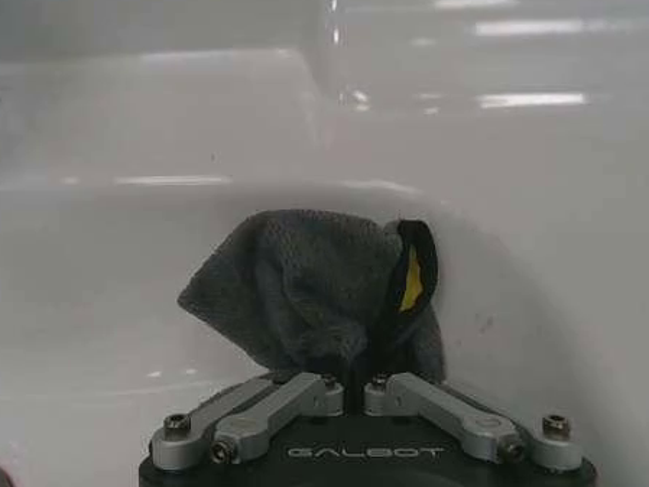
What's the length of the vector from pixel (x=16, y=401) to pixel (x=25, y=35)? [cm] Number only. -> 18.7
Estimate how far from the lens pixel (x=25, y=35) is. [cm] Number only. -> 27.5
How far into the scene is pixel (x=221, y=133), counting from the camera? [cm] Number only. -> 25.3
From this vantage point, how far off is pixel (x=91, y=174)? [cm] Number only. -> 24.2
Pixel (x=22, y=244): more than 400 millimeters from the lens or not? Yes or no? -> no
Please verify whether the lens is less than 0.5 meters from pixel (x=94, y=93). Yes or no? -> yes
